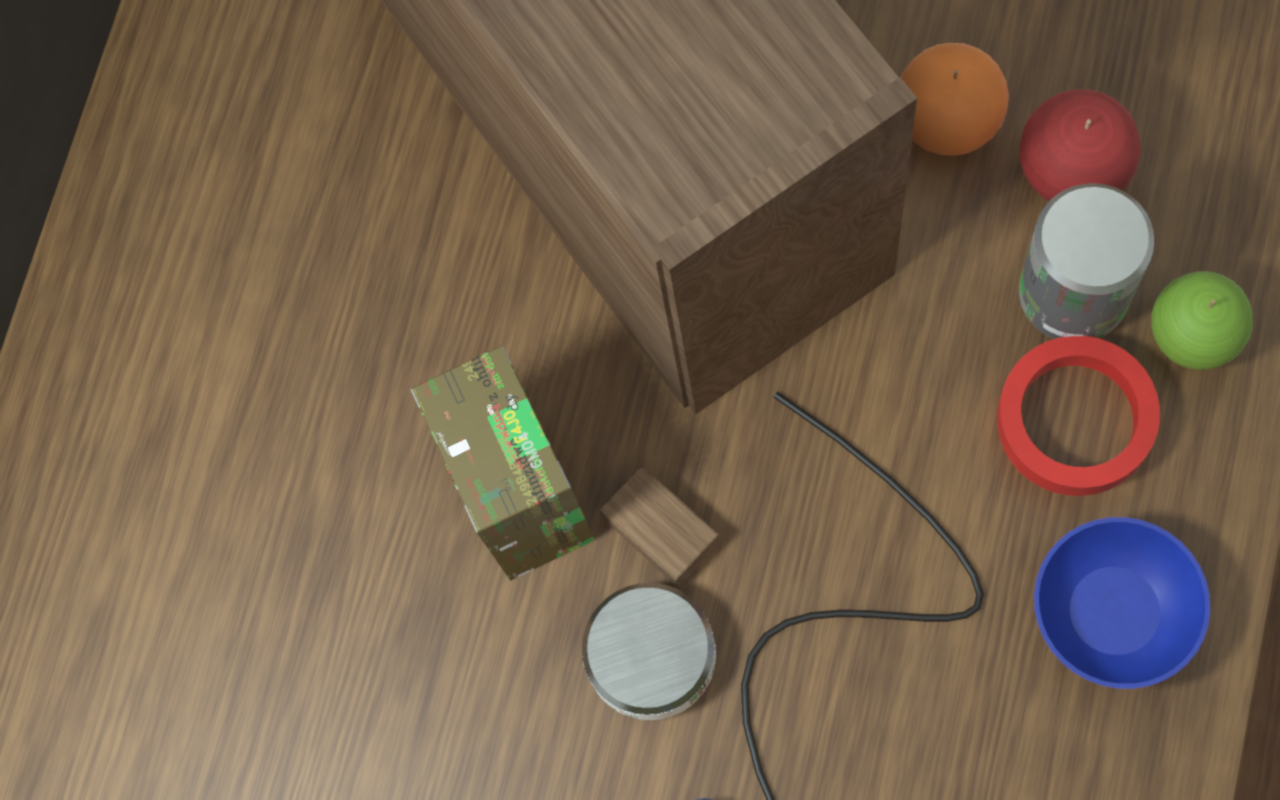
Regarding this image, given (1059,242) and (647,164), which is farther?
(1059,242)

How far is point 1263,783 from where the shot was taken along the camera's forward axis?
2.230m

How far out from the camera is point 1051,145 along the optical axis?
1389 mm

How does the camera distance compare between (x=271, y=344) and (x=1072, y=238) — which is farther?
(x=271, y=344)

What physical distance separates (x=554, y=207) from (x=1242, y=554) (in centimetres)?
50.0

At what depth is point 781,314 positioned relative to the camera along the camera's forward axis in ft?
4.436

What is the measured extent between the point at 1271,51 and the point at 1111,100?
0.149m

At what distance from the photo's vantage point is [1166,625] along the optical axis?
4.454 feet

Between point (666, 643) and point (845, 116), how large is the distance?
37.6cm

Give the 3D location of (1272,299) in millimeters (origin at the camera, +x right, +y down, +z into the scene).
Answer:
(424, -67, 1419)

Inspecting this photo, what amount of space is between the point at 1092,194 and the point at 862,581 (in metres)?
0.290

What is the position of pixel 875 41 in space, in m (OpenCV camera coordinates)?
(0.166, -0.252, 1.491)

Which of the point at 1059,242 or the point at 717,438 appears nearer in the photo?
the point at 1059,242

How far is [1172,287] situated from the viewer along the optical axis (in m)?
1.378

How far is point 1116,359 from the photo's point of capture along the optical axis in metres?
1.391

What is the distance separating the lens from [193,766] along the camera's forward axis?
138.7 cm

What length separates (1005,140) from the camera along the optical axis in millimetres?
1464
